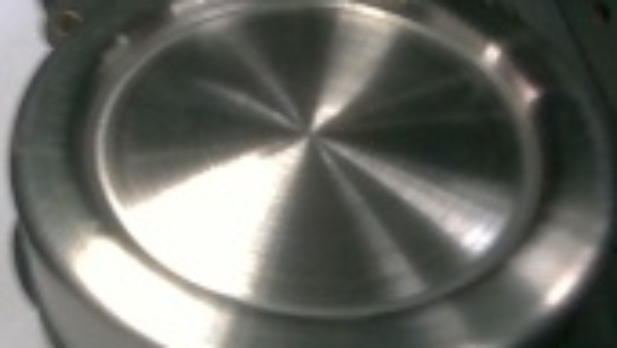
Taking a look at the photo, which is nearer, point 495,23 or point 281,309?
point 281,309

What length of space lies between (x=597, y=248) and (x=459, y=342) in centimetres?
2.0

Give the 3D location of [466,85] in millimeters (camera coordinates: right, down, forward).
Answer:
(20, -11, 101)

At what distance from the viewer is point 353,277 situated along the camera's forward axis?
8.3cm

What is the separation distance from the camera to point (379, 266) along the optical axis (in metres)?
0.084

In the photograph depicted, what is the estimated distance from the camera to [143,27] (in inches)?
4.08

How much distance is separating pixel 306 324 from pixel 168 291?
14mm

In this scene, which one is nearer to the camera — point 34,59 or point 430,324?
point 430,324

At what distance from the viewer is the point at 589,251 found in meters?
0.087

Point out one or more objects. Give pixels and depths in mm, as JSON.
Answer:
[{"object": "lid", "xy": [313, 161], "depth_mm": 93}]

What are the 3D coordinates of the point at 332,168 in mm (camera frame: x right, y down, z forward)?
(3, -1, 92)

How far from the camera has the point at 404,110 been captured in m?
0.098

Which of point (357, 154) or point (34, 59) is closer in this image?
point (357, 154)

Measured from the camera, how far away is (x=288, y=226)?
0.087 metres

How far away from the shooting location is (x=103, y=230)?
3.30 inches

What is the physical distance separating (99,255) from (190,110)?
0.023 m

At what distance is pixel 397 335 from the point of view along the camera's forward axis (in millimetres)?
79

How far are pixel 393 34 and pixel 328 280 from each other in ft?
0.127
